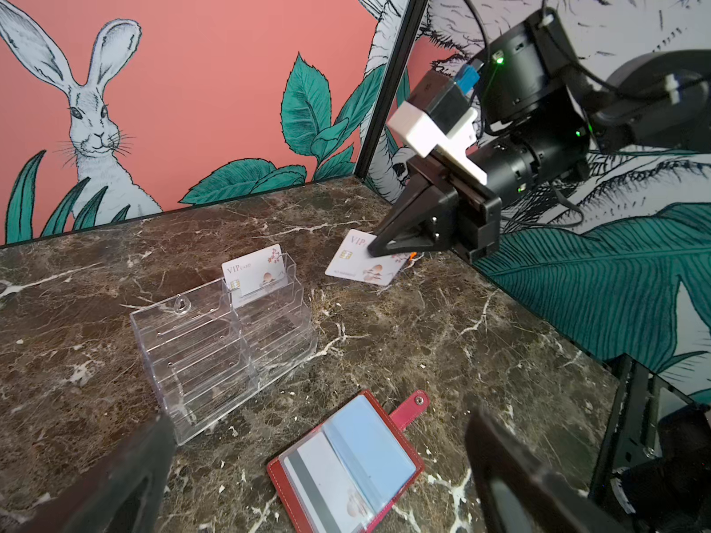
<question>If I want the fingers aimed exactly at the tucked card at (327, 488), how do I shift them without going forward? In cm, please. Number only. Positive means right and down.</question>
<answer>[1.0, 25.4]</answer>
<question>How far forward is the tucked card at (327, 488), measured from the fingertips along where the gripper points? In cm, please. Number only.</question>
<answer>11.4</answer>
